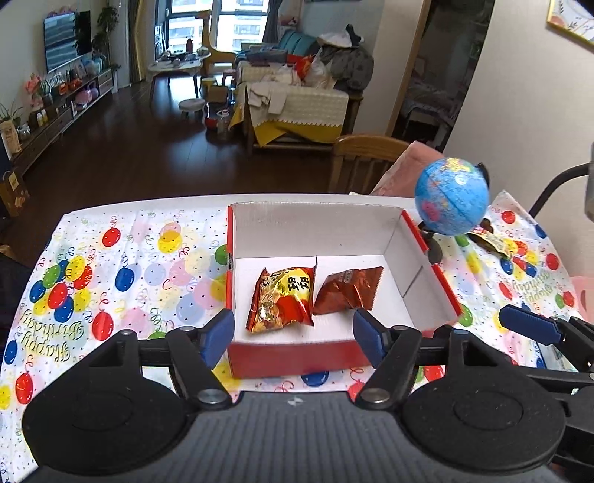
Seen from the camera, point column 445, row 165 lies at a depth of 0.39 m.
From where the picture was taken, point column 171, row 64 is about 2.50 m away.
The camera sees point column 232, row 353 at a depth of 0.25 m.
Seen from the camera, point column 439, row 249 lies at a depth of 0.52 m.
